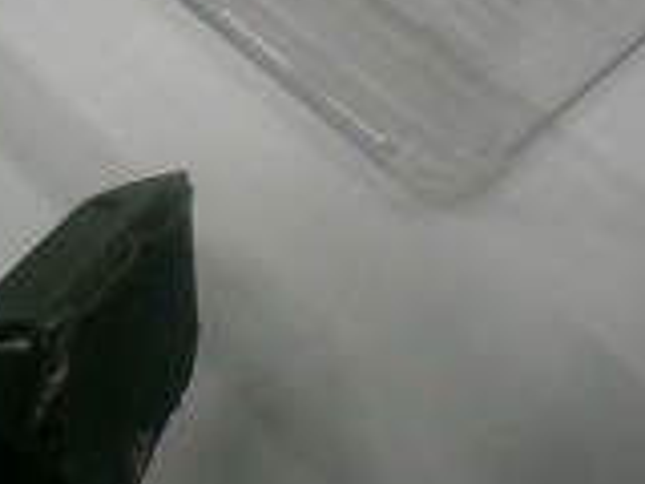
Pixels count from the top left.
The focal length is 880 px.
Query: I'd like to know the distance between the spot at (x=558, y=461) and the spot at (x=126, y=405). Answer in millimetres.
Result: 60
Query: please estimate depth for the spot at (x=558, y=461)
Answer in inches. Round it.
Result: 4
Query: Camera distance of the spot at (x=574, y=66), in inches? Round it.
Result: 6
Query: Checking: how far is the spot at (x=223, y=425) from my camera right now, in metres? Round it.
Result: 0.11
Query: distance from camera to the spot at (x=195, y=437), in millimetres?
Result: 114
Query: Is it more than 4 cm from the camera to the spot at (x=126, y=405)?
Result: Yes.
